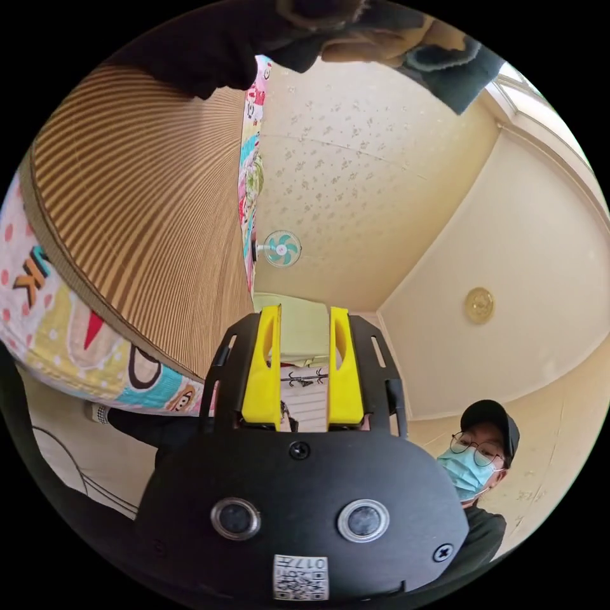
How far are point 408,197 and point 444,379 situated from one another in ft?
8.107

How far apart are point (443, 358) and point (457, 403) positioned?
71.5 cm

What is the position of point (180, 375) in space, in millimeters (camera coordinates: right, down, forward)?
(-224, 113, 255)

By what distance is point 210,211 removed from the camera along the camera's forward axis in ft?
1.314

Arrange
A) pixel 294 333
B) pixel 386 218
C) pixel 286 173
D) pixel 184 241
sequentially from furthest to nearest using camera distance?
pixel 294 333 > pixel 386 218 > pixel 286 173 > pixel 184 241

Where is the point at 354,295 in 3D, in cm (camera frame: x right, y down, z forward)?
(79.9, -26.1, 296.7)

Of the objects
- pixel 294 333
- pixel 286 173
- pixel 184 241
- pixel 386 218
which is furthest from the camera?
pixel 294 333

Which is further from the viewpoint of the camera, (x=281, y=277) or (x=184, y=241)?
(x=281, y=277)

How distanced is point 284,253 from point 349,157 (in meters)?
1.137

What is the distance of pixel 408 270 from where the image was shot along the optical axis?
2621 millimetres

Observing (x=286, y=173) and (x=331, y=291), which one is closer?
(x=286, y=173)

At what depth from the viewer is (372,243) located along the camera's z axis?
7.007 ft

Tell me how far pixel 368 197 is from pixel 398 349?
8.334 feet

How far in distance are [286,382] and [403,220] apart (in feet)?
8.901

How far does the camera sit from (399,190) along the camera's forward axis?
155.4 centimetres

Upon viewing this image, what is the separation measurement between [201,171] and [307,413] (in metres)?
2.785

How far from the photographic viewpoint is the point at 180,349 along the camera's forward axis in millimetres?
256

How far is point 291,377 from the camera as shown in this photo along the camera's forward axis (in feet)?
8.143

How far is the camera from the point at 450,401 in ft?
6.222

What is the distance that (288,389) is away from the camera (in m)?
2.477

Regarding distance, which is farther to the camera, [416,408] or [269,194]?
[416,408]

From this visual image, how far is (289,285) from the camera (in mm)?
2610

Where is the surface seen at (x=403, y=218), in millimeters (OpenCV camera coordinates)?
(1179, -1131, 1842)
